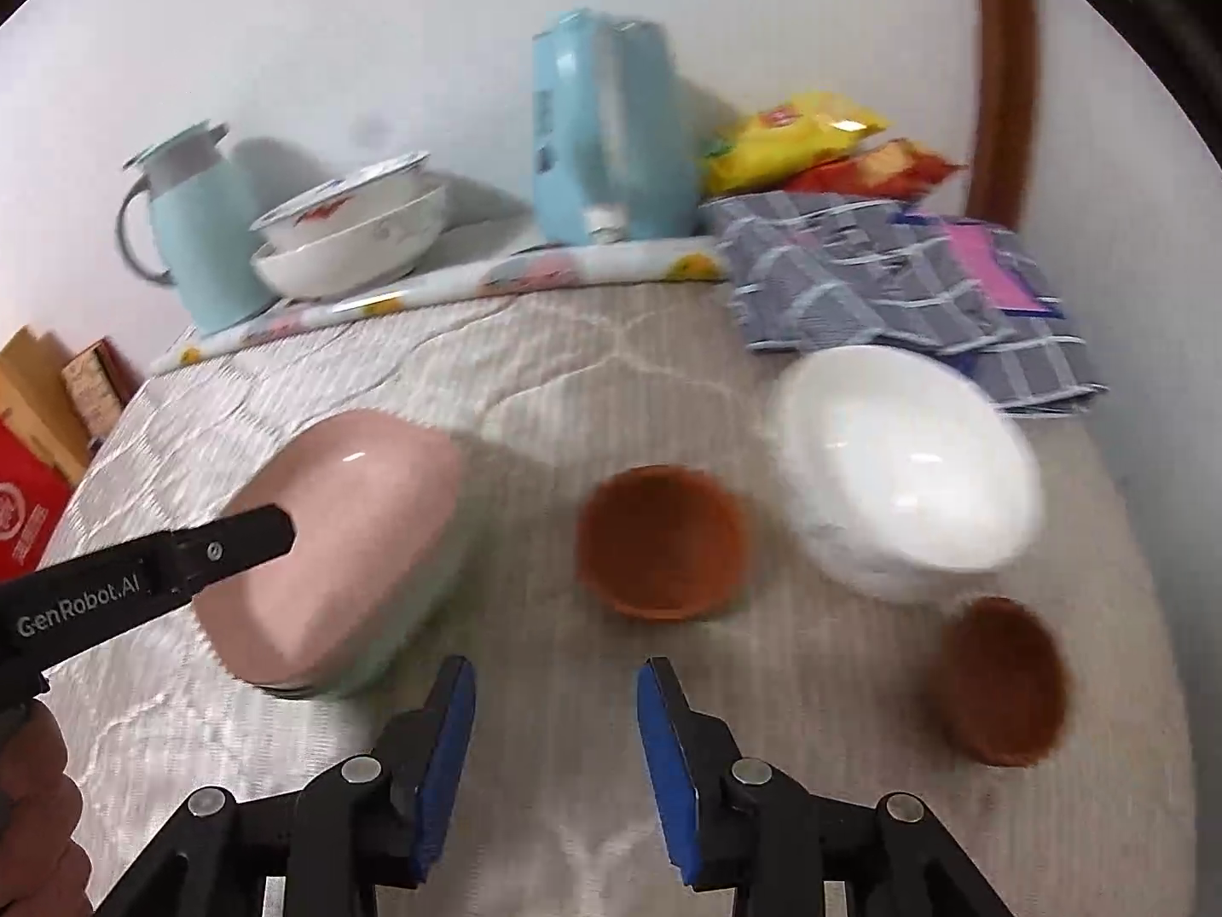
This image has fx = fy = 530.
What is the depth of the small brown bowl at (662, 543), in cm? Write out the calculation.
Real size ≈ 6.8 cm
Edges: (576, 542), (748, 542)
Size in pixels = 748 − 576 = 172 px
Depth = focal length × real size / size in pixels = 530 × 6.8 / 172 = 21.0 cm
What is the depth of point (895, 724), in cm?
16.7
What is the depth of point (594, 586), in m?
0.193
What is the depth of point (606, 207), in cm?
33.3
